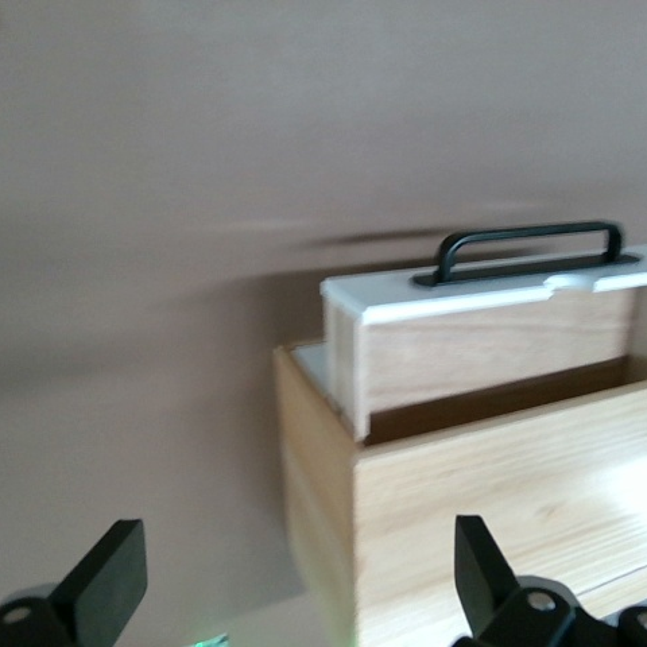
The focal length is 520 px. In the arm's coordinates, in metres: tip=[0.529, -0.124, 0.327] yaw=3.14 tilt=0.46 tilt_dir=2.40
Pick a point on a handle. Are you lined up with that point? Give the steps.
Handle: at (611, 255)
Spot straight below the gripper: (189, 265)
Offset right in the picture: about 0.314 m
Offset up in the picture: about 0.011 m
Picture right, in the arm's axes = (cos(yaw), sin(yaw)) = (cos(3.14), sin(3.14)) = (-1.000, 0.002)
Picture up, in the arm's axes = (-sin(yaw), cos(yaw)) = (-0.002, -1.000)
Move = offset right * picture right + offset up * picture up = 0.314 * (-1.000, 0.002) + 0.011 * (-0.002, -1.000) = (-0.314, -0.010) m
Target = tip + move = (0.529, -0.124) + (-0.314, -0.010) = (0.215, -0.134) m
Length of the move = sqrt((-0.314)^2 + (-0.010)^2) = 0.314 m
Lined up (within 0.02 m)? 0.314 >= 0.02, so no
